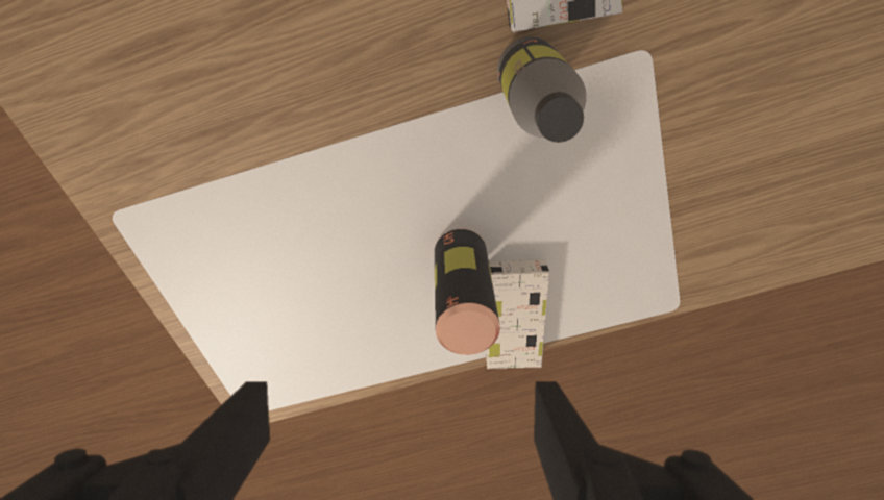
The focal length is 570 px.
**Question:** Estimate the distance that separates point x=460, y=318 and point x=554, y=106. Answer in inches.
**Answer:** about 7.1 inches

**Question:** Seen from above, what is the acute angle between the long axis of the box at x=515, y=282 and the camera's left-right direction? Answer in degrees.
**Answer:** about 89°

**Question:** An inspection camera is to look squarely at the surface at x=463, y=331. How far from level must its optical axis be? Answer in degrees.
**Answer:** about 90°

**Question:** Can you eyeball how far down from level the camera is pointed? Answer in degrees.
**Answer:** about 60°

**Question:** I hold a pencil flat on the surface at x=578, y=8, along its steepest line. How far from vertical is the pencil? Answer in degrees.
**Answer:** about 90°

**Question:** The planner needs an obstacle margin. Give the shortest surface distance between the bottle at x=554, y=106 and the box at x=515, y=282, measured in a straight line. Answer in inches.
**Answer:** about 6.5 inches

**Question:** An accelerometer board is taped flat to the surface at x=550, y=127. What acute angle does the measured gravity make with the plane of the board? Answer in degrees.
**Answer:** about 90°

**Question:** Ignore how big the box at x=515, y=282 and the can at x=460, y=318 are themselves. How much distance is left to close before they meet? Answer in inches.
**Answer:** about 0.2 inches

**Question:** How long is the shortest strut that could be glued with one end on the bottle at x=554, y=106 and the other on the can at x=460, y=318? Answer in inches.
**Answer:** about 5.3 inches

